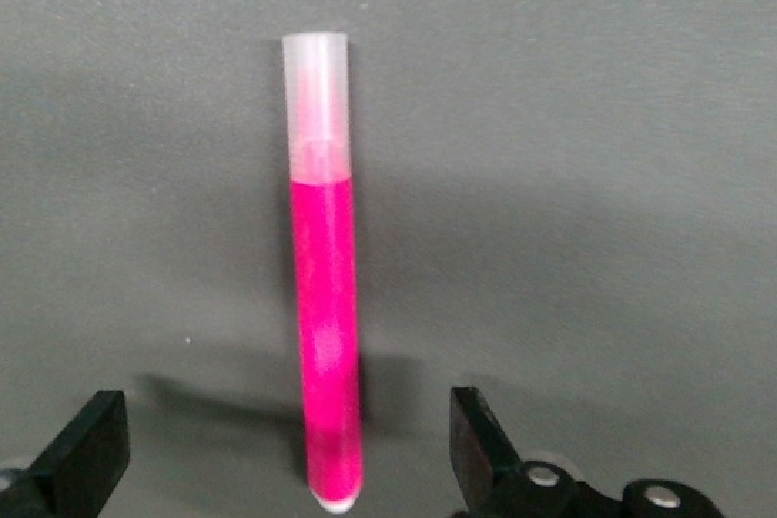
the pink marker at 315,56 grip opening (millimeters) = 15
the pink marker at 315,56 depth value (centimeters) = 13.7
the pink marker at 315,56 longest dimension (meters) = 0.134
